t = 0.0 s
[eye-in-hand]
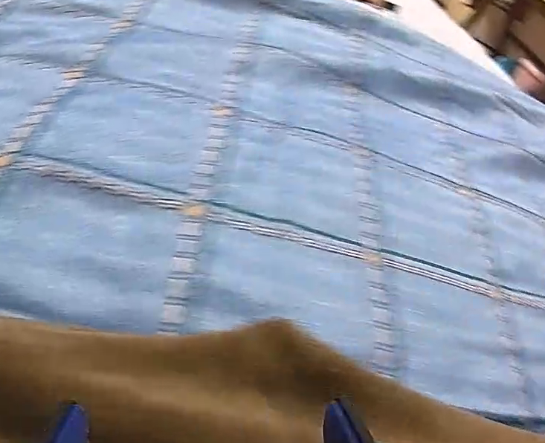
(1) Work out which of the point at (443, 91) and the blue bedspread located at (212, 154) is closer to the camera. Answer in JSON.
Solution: {"answer": "blue bedspread located at (212, 154)"}
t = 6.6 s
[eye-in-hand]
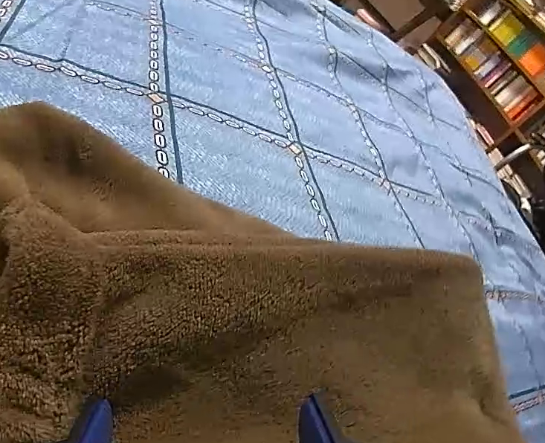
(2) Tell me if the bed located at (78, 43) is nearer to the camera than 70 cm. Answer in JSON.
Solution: {"answer": true}
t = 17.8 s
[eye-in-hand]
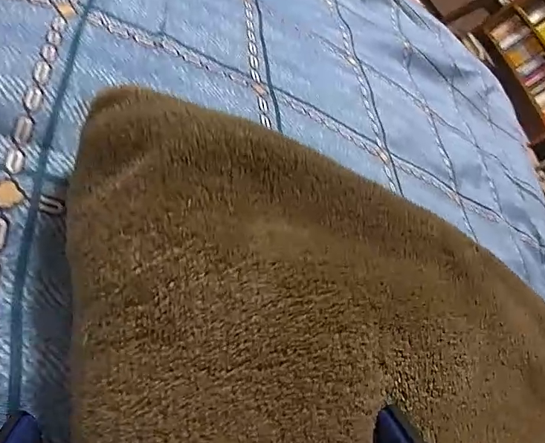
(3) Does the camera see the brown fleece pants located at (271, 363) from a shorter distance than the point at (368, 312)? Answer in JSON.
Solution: {"answer": true}
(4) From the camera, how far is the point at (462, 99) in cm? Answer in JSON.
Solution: {"answer_cm": 69.8}
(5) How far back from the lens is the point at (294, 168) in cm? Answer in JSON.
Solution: {"answer_cm": 13.9}
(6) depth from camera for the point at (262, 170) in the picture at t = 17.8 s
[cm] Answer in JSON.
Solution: {"answer_cm": 13.4}
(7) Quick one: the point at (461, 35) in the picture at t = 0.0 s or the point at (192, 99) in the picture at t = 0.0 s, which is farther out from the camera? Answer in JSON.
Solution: {"answer": "point at (461, 35) in the picture at t = 0.0 s"}
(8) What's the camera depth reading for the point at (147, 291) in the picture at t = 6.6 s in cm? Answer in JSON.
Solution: {"answer_cm": 12.6}
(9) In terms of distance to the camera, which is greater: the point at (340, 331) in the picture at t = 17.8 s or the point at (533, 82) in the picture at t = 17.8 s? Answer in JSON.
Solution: {"answer": "point at (533, 82) in the picture at t = 17.8 s"}
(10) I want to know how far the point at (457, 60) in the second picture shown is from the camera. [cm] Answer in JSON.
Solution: {"answer_cm": 253.0}
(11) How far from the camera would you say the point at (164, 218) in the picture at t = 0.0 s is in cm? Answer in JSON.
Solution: {"answer_cm": 28.0}
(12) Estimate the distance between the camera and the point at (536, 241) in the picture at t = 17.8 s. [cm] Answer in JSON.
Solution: {"answer_cm": 62.0}
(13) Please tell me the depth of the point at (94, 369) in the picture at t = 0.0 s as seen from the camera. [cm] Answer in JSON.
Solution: {"answer_cm": 16.8}
